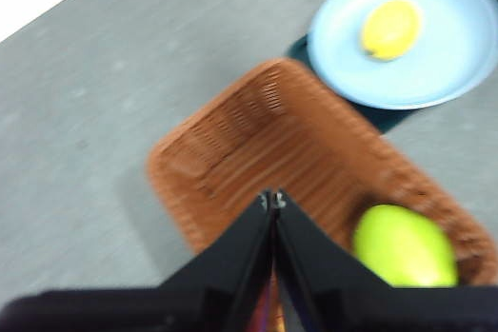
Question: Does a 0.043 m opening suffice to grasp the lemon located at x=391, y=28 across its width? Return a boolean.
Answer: false

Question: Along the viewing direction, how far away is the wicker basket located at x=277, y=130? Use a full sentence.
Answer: The camera sees the wicker basket located at x=277, y=130 at a depth of 0.487 m.

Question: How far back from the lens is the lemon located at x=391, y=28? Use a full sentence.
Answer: The distance from the camera to the lemon located at x=391, y=28 is 0.460 m.

